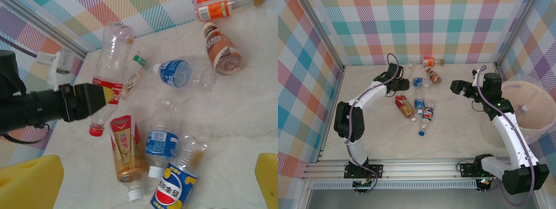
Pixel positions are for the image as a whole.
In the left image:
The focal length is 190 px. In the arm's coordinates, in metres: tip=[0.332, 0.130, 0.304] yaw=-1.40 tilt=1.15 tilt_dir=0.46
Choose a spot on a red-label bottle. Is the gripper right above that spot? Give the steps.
Red-label bottle: pixel (109, 88)
Going straight down, the gripper lands at: (260, 204)
Offset right in the picture ≈ -0.201 m
Offset up in the picture ≈ 0.205 m
Picture right, in the arm's axes = (cos(yaw), sin(yaw)) = (cos(-1.40), sin(-1.40)) = (0.170, -0.985)
Picture up, in the arm's axes = (-sin(yaw), cos(yaw)) = (0.985, 0.170)
Move = offset right * picture right + offset up * picture up = -0.201 * (0.170, -0.985) + 0.205 * (0.985, 0.170) = (0.168, 0.233) m
Target = tip + move = (0.332, 0.130) + (0.168, 0.233) = (0.500, 0.363) m
Length of the move = sqrt(0.168^2 + 0.233^2) = 0.287 m
Lined up (within 0.02 m)? 0.287 >= 0.02, so no
